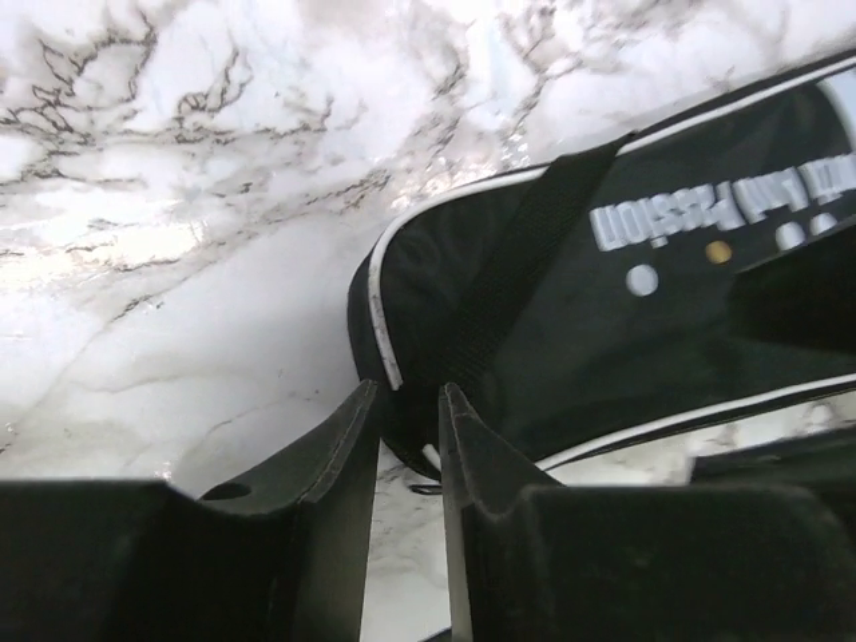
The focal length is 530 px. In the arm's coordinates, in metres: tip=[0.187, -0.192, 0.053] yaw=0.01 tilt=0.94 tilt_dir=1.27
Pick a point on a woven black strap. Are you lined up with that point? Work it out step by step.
Woven black strap: at (559, 197)
Where the gripper would land, going straight down: (397, 389)
Gap right in the image ≈ 0.059 m
Gap up in the image ≈ 0.063 m
Image right, in the arm's axes = (cos(yaw), sin(yaw)) = (cos(0.01), sin(0.01)) = (1.000, 0.010)
Image up, in the arm's axes = (-sin(yaw), cos(yaw)) = (-0.010, 1.000)
Move = gap right × image right + gap up × image up = 0.059 × (1.000, 0.010) + 0.063 × (-0.010, 1.000) = (0.058, 0.064) m
Goal = tip + move = (0.187, -0.192) + (0.058, 0.064) = (0.245, -0.128) m
Length of the move = √(0.058² + 0.064²) = 0.086 m
Lined up (within 0.02 m)? 0.086 ≥ 0.02, so no
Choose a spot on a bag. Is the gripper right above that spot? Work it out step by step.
Bag: at (559, 288)
Where the gripper would land, going straight down: (397, 389)
Gap right in the image ≈ 0.055 m
Gap up in the image ≈ 0.031 m
Image right, in the arm's axes = (cos(yaw), sin(yaw)) = (cos(0.01), sin(0.01)) = (1.000, 0.010)
Image up, in the arm's axes = (-sin(yaw), cos(yaw)) = (-0.010, 1.000)
Move = gap right × image right + gap up × image up = 0.055 × (1.000, 0.010) + 0.031 × (-0.010, 1.000) = (0.055, 0.032) m
Goal = tip + move = (0.187, -0.192) + (0.055, 0.032) = (0.242, -0.160) m
Length of the move = √(0.055² + 0.032²) = 0.064 m
Lined up (within 0.02 m)? 0.064 ≥ 0.02, so no
